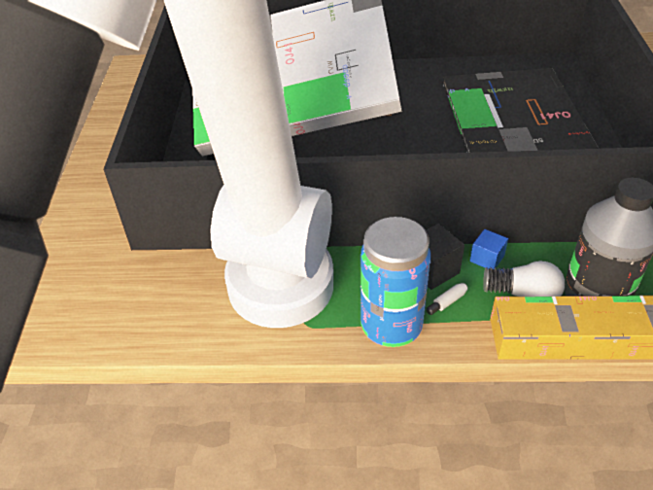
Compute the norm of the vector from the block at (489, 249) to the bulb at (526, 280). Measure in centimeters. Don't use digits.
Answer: Six centimetres.
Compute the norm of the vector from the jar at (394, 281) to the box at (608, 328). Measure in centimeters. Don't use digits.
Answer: Twenty-one centimetres.
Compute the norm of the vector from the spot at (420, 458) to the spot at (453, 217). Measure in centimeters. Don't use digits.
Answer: Sixty-nine centimetres.
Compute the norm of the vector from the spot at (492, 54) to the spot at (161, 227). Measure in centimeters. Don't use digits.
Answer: Fifty-eight centimetres.
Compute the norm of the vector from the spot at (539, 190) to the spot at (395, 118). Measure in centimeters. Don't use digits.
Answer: Twenty-eight centimetres.
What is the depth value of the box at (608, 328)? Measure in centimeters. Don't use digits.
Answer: Sixty-two centimetres.
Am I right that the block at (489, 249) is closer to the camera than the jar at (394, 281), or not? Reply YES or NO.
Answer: NO.
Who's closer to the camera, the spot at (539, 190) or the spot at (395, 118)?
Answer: The spot at (539, 190).
